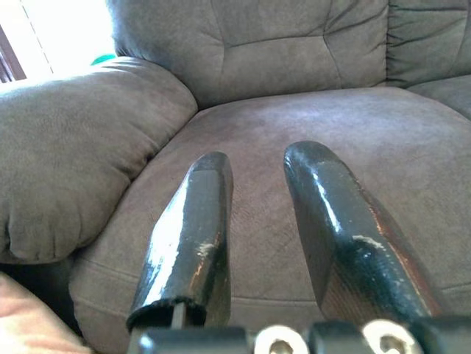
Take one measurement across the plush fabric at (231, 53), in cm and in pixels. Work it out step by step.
Actual size: about 63.0 cm
Edge pixels: (118, 53), (385, 53)
Size in pixels = 385 - 118 = 267 px
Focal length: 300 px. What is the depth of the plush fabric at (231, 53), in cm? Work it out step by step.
Depth = focal length * actual size / size in pixels = 300 * 63.0 / 267 = 70.8 cm
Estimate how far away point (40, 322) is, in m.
0.307
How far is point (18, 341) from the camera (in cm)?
27.9
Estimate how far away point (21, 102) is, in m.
0.355
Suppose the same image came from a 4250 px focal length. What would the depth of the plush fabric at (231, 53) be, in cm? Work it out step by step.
Depth = focal length * actual size / size in pixels = 4250 * 63.0 / 267 = 1002.8 cm
